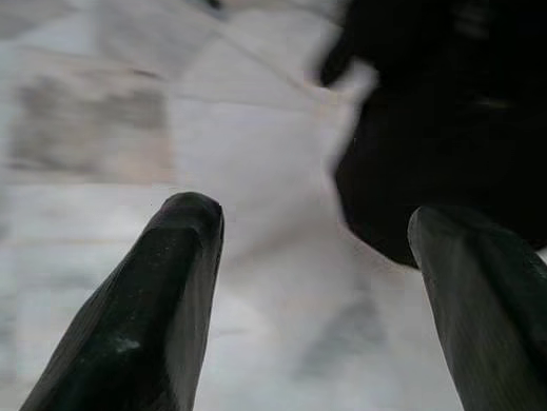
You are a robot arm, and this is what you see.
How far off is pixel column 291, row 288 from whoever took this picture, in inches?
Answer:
30.1 inches
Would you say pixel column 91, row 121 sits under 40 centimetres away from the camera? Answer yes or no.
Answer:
no
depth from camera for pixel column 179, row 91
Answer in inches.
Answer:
34.6 inches
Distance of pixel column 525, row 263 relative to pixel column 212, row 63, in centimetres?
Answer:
92.6 centimetres
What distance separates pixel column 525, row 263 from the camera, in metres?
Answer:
0.066 metres
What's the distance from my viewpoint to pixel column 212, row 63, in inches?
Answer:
36.1 inches
